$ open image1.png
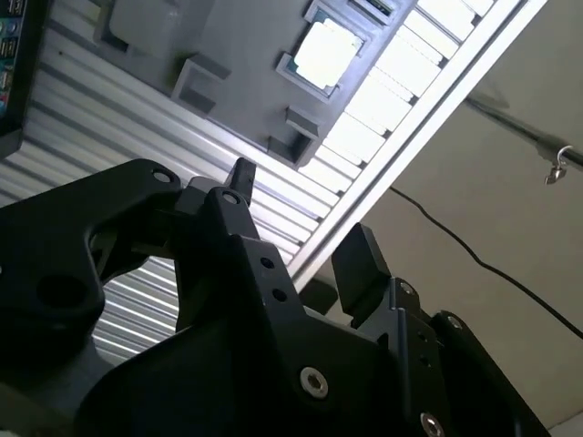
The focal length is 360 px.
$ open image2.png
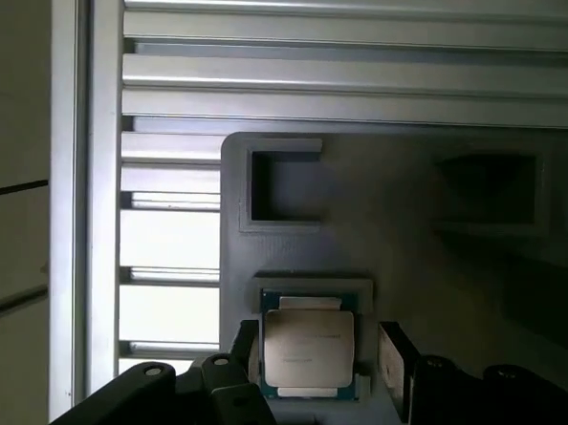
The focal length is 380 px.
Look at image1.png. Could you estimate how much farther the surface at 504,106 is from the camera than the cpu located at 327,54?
84.5 centimeters

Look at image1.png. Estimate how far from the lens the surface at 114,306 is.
49.3 centimeters

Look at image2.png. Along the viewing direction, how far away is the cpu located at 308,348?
17.7 centimeters

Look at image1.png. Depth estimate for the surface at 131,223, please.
9.1 centimeters

